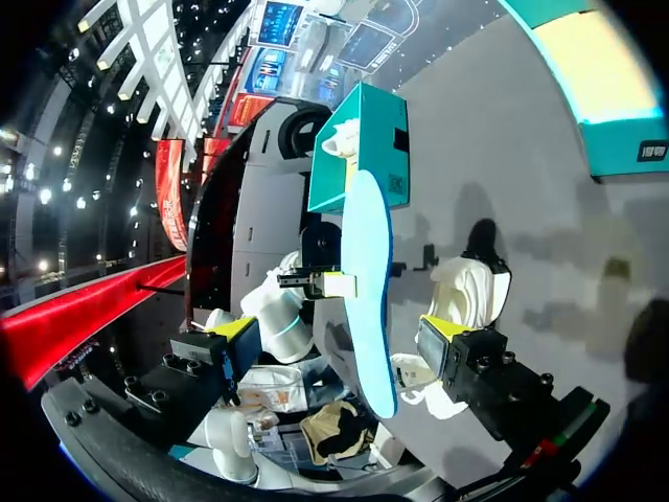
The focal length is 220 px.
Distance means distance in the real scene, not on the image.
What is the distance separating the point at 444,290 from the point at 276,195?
261.0 centimetres

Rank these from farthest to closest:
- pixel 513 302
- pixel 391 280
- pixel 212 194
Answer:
pixel 212 194, pixel 391 280, pixel 513 302

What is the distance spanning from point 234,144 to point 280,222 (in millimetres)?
1204

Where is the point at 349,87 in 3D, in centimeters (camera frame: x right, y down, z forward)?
(22.3, -327.5, 391.2)

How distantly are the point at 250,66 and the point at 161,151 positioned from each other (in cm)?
365.0

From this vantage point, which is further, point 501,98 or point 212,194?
point 212,194

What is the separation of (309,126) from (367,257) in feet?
10.327

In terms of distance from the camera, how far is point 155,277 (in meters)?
4.597

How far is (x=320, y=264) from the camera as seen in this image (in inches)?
12.50

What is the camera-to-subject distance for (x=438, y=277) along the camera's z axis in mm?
260

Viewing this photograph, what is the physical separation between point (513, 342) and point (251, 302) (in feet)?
1.633

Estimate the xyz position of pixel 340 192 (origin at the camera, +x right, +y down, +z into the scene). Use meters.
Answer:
(0.004, -0.180, 0.820)

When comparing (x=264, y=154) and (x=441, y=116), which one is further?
(x=264, y=154)

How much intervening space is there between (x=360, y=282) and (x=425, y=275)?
10.86 inches

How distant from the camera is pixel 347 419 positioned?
5.028 feet

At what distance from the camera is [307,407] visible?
1.238 metres

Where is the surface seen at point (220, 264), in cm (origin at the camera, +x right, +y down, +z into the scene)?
(-151.9, 29.5, 253.1)

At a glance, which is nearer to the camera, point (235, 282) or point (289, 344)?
point (289, 344)

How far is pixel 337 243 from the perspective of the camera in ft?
1.075

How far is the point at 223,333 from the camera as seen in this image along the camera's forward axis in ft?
0.265

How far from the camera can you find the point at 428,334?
9.3cm

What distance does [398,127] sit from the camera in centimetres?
48.3

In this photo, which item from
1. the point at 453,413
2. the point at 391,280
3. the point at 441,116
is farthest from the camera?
the point at 391,280
